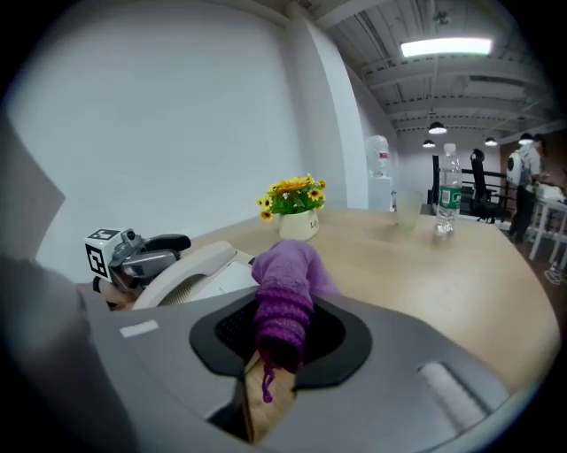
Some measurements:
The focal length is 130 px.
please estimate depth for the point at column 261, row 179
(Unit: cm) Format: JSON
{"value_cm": 76.6}
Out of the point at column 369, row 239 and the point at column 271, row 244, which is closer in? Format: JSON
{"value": "point at column 369, row 239"}
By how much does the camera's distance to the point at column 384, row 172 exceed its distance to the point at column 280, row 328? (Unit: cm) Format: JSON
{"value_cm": 119.2}
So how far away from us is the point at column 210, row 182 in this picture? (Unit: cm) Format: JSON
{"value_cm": 59.7}
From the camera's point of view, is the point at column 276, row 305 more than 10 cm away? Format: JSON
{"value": false}
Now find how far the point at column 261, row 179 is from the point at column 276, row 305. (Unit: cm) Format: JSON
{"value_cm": 77.4}
